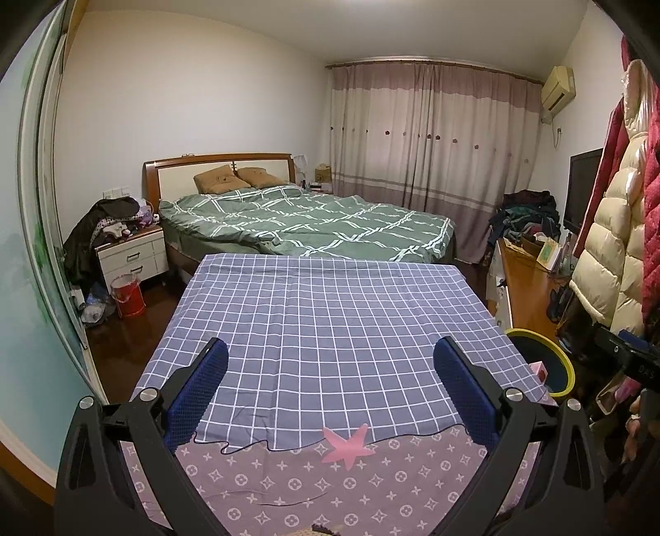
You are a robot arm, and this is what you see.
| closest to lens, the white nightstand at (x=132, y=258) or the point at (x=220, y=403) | point at (x=220, y=403) |
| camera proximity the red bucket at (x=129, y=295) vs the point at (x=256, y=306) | point at (x=256, y=306) |
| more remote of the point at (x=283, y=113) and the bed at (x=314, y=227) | point at (x=283, y=113) |
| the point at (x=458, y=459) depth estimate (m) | 0.20 |
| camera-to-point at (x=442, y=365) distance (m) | 0.10 |
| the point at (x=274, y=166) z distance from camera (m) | 2.95 |
